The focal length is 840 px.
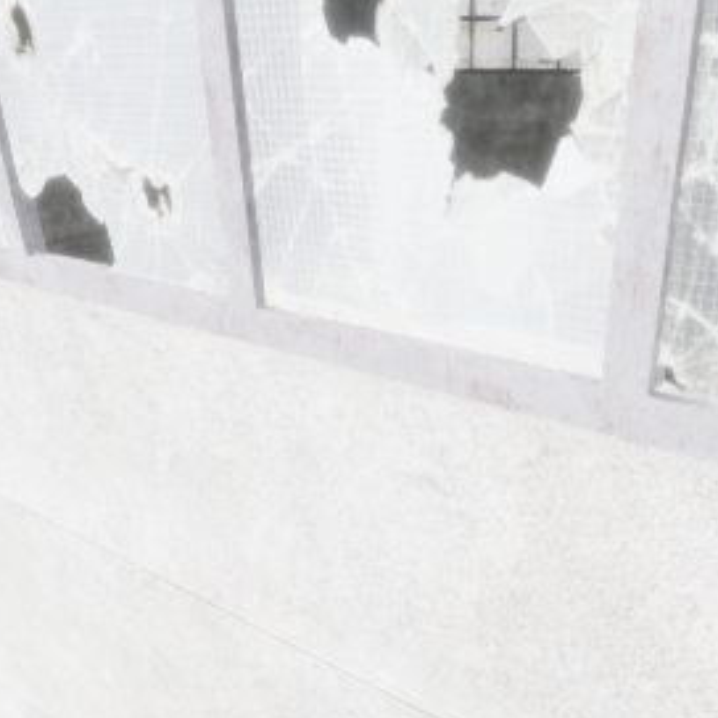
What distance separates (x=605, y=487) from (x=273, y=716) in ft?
5.54

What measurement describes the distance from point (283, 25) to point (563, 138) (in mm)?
6239

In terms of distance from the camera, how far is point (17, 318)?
307 cm

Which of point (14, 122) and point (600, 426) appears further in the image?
point (14, 122)

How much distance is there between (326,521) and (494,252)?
15594 millimetres

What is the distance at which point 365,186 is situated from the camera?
21.8 meters

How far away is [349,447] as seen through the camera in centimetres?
215

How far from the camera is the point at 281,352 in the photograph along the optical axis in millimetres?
2296

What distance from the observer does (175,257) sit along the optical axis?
17.9 meters

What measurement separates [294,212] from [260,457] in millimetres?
18086

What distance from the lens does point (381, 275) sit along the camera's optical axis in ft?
63.9

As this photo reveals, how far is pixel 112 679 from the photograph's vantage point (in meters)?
3.55

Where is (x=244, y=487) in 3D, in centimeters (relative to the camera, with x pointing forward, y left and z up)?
(250, 33, -39)

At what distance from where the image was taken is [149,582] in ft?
10.0

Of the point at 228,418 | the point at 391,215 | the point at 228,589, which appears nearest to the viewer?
the point at 228,418

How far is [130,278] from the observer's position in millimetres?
2687

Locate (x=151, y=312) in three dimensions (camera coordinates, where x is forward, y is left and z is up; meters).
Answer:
(2.65, 0.61, 0.11)

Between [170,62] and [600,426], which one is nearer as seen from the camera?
[600,426]

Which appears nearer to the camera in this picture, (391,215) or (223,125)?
(223,125)

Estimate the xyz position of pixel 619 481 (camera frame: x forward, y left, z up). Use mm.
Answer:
(1655, -528, -252)

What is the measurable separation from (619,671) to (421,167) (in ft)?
67.8

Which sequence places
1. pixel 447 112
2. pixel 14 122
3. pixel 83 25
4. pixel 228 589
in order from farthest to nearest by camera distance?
pixel 447 112 → pixel 83 25 → pixel 14 122 → pixel 228 589

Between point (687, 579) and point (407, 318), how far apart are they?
17966 millimetres
